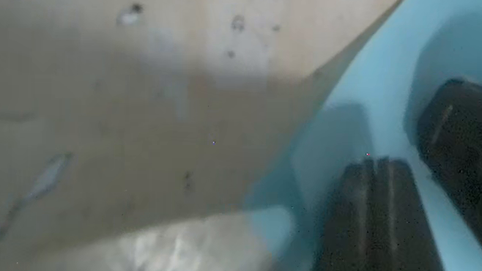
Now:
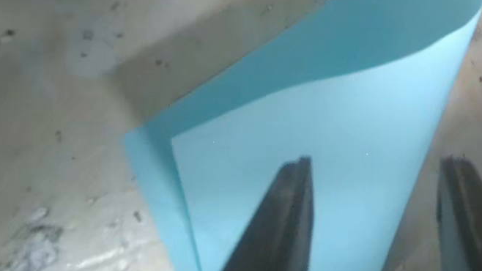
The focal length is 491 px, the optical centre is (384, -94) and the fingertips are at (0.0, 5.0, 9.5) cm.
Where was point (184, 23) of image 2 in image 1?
[350, 19]
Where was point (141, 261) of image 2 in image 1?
out of view
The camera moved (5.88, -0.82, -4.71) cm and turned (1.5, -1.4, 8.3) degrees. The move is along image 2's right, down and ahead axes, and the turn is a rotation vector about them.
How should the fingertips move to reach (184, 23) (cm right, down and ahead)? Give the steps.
Same point in image 1: (350, 19)
Lens distortion: small
Corrected for the turn = (350, 19) rotated by (-1.5, 1.4, -8.3) degrees = (379, 35)
Disparity in x = 379 - 184 = 195 px
Pixels from centre = 379 - 384 = -5 px
Depth = (focal length * move right - pixels from centre * move ahead) / disparity = (491 * 5.88 - (-5) * (-4.71)) / 195 = (2887.08 - 23.55) / 195 = 2863.53 / 195 = 14.7 cm
Right of the camera ≈ -6.0 cm
Down from the camera ≈ 3.3 cm
Offset = (right, down, depth) - fingertips = (-6.0, 3.3, 14.7) - (0.0, 5.0, 9.5) = (-6.0, -1.7, 5.2) cm
Is that point where the fingertips would close? no
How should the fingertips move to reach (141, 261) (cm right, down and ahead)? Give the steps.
Same point in image 1: out of view, so can't triangulate
Depth by eye ≈ 13.0 cm
Right of the camera ≈ -6.4 cm
Down from the camera ≈ 8.8 cm
Offset = (right, down, depth) - fingertips = (-6.4, 8.8, 13.0) - (0.0, 5.0, 9.5) = (-6.4, 3.8, 3.5) cm
Is that point where the fingertips would close? no
